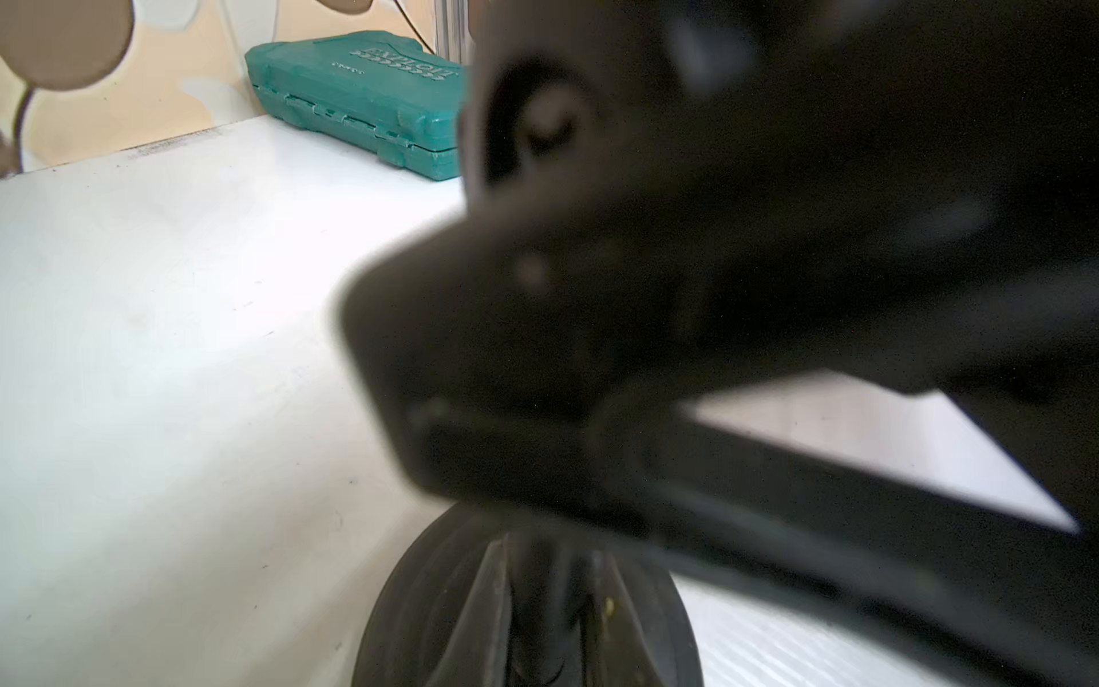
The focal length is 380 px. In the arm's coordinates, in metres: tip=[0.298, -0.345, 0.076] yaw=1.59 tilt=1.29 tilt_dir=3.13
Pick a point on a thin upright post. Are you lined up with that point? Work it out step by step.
Thin upright post: pixel (538, 593)
Where the gripper would land if lowered vertically: (529, 628)
Gap right in the picture ≈ -0.004 m
Gap up in the picture ≈ -0.013 m (measured parallel to the ground, though from here the point appears above the landing spot)
Picture right, in the arm's axes = (cos(yaw), sin(yaw)) = (cos(1.59), sin(1.59)) = (-0.019, 1.000)
Picture up, in the arm's axes = (-sin(yaw), cos(yaw)) = (-1.000, -0.019)
Move = gap right × picture right + gap up × picture up = -0.004 × (-0.019, 1.000) + (-0.013) × (-1.000, -0.019) = (0.013, -0.004) m
New position = tip + move = (0.298, -0.345) + (0.013, -0.004) = (0.311, -0.349) m
Distance to move = √(0.013² + (-0.004)²) = 0.014 m
Lined up (within 0.02 m)? 0.014 < 0.02, so yes
